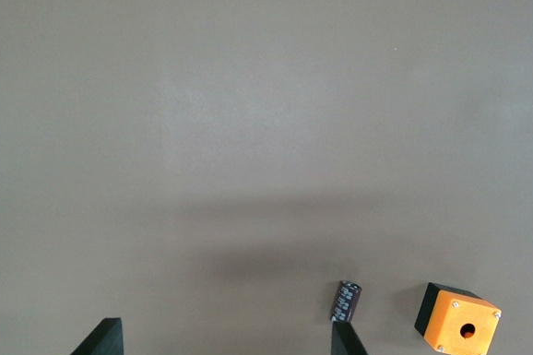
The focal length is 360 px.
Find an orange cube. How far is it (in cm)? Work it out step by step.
Pixel: (458, 323)
Opposite edges: (446, 353), (467, 291)
Size in the image = sqrt((467 - 446)^2 + (353 - 291)^2) = 65 px
Real size ≈ 9.3 cm
Depth = focal length * real size / size in the image = 360 * 9.3 / 65 = 51.5 cm
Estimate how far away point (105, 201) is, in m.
0.510
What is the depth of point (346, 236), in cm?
52.2
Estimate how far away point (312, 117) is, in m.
0.497
